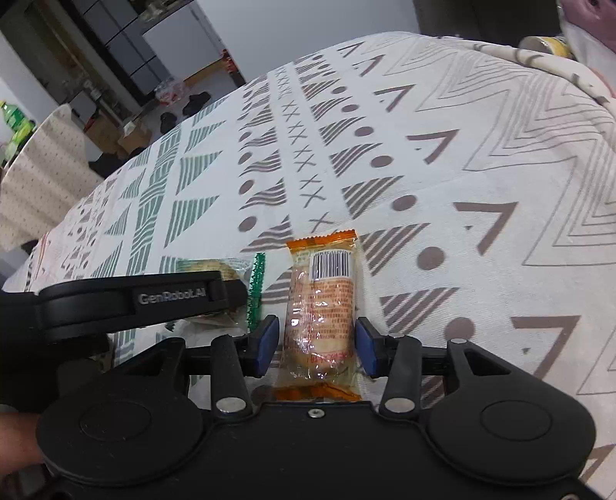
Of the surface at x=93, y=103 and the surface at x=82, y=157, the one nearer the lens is the surface at x=82, y=157.
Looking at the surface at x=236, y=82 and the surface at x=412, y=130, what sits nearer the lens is the surface at x=412, y=130.
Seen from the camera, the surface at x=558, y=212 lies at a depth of 13 cm.
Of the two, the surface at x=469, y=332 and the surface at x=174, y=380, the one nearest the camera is the surface at x=174, y=380.
